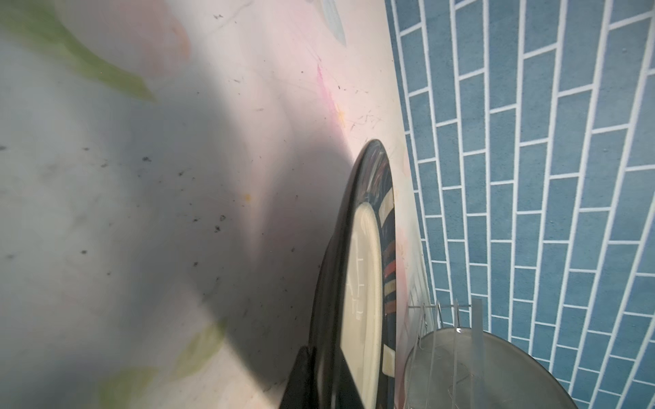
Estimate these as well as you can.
**Estimate depth: the point at (x=347, y=96). In centimetres, please.**
24.4 cm

**Estimate the distance from the camera to the point at (x=586, y=345). In centimetres, please.**
50.4 cm

**How far is the point at (x=153, y=301) from me, looking through this camera? In centimetres, please.**
9.7 cm

**depth of the point at (x=447, y=261)
In centimetres, please.**
56.7 cm

